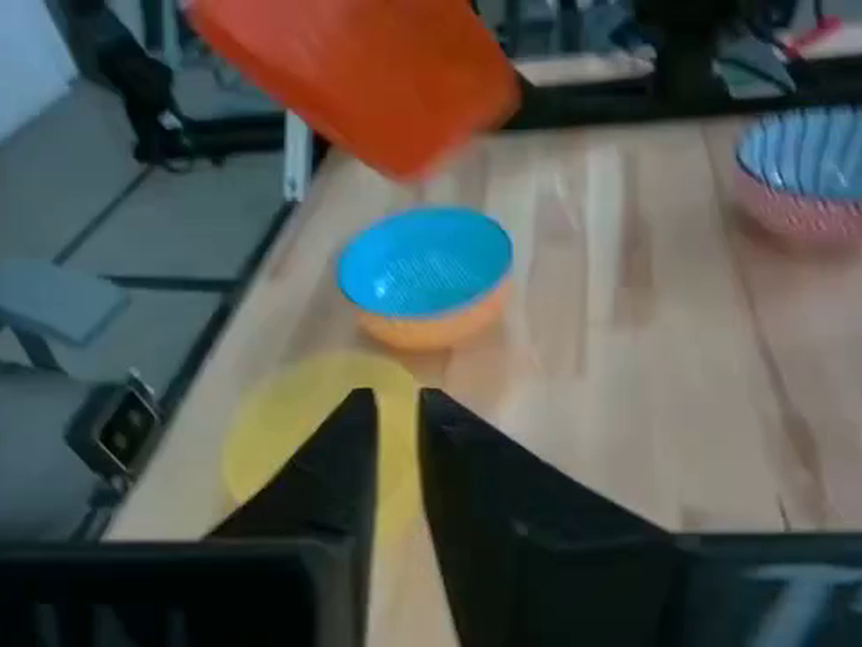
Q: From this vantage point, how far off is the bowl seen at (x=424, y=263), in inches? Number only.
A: 17.6
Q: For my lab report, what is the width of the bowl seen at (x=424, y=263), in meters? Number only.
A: 0.115
